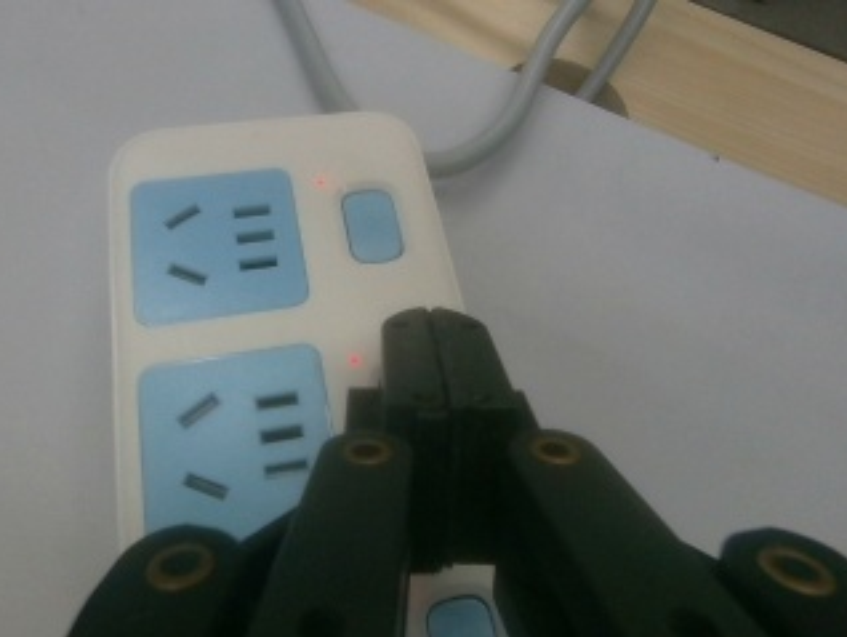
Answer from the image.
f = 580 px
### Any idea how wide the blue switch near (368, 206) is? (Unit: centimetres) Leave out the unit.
1.2

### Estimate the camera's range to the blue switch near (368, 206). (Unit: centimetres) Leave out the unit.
12.8

